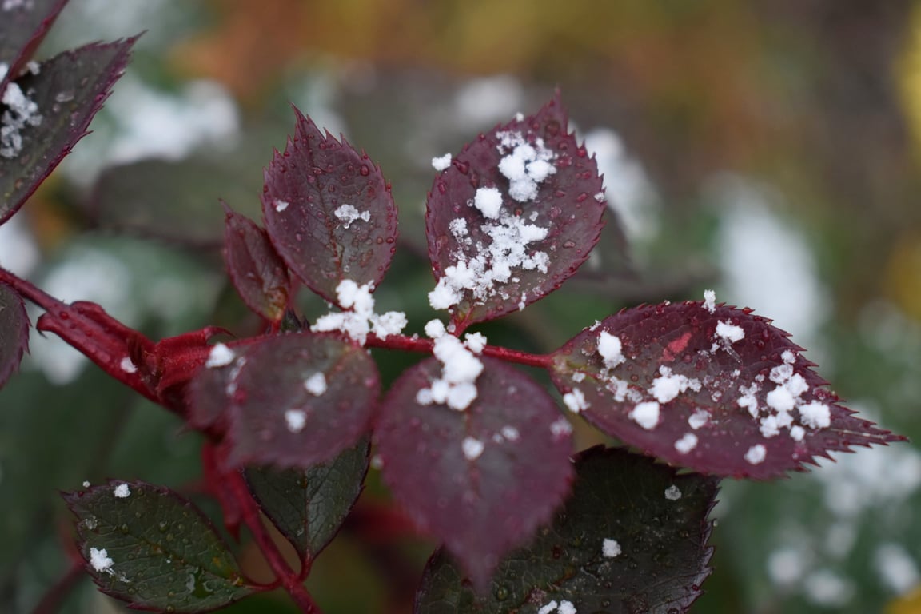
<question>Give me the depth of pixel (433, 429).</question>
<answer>About 9.6 cm.</answer>
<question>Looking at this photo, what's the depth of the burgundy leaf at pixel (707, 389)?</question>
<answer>About 10.2 cm.</answer>
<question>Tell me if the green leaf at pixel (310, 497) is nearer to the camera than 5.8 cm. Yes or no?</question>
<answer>No.</answer>
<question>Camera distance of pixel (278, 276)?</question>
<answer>About 10.6 cm.</answer>
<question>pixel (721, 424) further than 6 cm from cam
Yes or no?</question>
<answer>Yes.</answer>
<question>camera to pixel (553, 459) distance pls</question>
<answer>About 9.5 cm.</answer>
